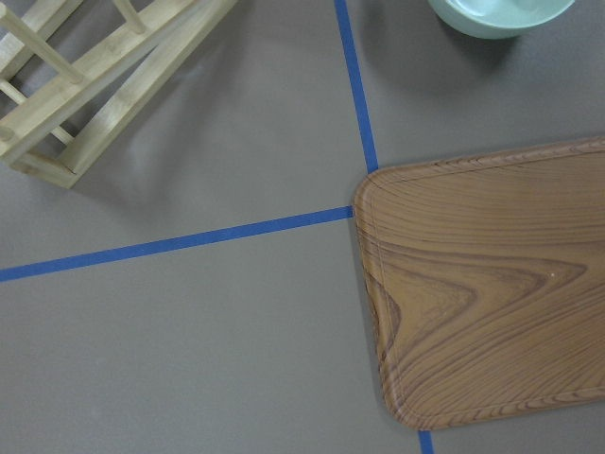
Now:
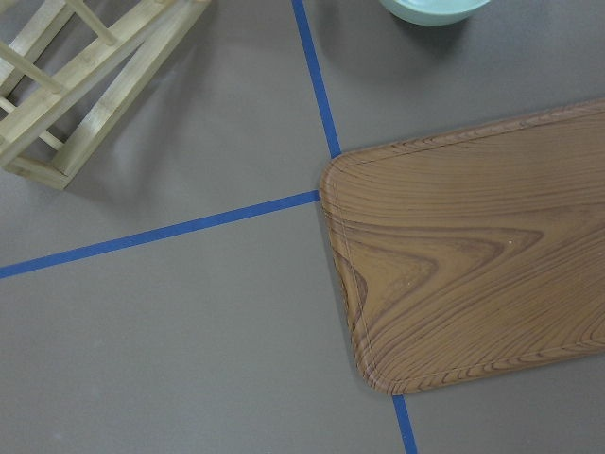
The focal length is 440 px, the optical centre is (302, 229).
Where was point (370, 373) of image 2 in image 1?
[398, 407]
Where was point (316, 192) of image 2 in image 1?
[349, 208]
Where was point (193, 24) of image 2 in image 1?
[224, 14]
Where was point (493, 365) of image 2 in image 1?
[528, 404]
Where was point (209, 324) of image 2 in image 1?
[226, 346]
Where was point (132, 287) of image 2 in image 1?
[143, 300]
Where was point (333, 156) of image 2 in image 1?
[370, 171]
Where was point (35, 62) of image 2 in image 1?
[44, 44]
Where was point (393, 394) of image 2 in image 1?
[420, 430]
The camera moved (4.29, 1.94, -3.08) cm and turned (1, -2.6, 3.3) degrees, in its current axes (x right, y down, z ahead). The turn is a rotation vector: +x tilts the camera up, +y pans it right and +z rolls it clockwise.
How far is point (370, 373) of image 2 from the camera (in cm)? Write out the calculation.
Match in image 1: (398, 407)
Lens distortion: small
Without the rotation = (398, 407) rotated by (-1, 2.6, -3.3) degrees = (430, 412)
Parallax in x = 430 − 370 = 60 px
Pixels from centre = 430 − 302 = 128 px
Depth = (focal length × move right − pixels from centre × move ahead) / parallax = (440 × 4.29 − 128 × (-3.08)) / 60 = (1887.6 − (-394.24)) / 60 = 2281.84 / 60 = 38.0 cm
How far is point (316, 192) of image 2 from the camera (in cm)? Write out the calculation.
Match in image 1: (349, 208)
Lens distortion: small
Without the rotation = (349, 208) rotated by (-1, 2.6, -3.3) degrees = (368, 212)
Parallax in x = 368 − 316 = 52 px
Pixels from centre = 368 − 302 = 66 px
Depth = (focal length × move right − pixels from centre × move ahead) / parallax = (440 × 4.29 − 66 × (-3.08)) / 52 = (1887.6 − (-203.28)) / 52 = 2090.88 / 52 = 40.2 cm
